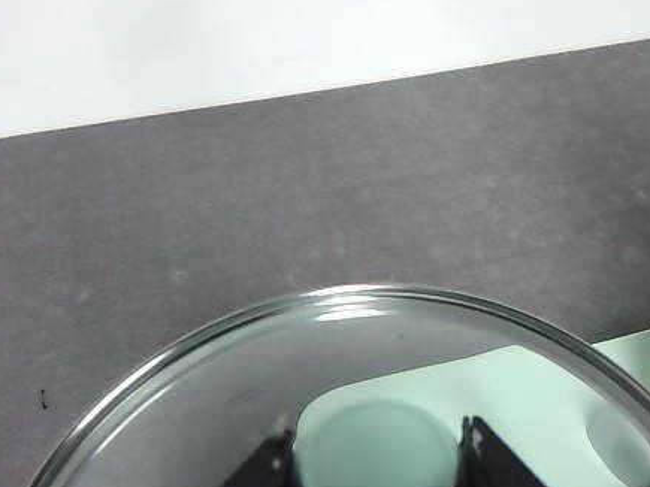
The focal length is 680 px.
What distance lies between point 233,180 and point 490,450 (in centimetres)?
49.0

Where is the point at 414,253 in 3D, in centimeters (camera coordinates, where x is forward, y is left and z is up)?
(51.5, -6.8, -0.7)

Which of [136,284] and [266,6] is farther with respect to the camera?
[266,6]

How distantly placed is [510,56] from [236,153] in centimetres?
30.7

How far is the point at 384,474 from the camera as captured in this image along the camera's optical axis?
0.107 metres

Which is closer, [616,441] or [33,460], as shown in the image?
[616,441]

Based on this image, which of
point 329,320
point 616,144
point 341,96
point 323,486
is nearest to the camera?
point 323,486

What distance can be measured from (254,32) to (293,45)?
0.123ft

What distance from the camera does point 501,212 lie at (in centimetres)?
54.4

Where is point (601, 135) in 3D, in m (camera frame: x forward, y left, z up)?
(0.612, -0.253, 0.100)

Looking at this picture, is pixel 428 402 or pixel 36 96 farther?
pixel 36 96

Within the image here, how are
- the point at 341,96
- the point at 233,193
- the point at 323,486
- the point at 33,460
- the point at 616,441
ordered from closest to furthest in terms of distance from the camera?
1. the point at 323,486
2. the point at 616,441
3. the point at 33,460
4. the point at 233,193
5. the point at 341,96

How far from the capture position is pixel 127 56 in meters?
0.592

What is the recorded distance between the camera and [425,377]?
0.594ft

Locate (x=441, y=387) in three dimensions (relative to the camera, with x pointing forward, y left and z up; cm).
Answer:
(17.8, -3.1, -3.9)

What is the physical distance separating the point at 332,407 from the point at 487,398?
0.231 ft

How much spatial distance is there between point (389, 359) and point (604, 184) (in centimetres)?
44.9

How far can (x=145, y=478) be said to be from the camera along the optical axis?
6.49 inches

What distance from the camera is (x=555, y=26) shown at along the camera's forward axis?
68.9cm

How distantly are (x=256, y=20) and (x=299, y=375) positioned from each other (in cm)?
47.7

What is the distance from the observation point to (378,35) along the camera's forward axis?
25.22 inches

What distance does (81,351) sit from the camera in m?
0.454

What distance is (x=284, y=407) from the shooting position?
172mm
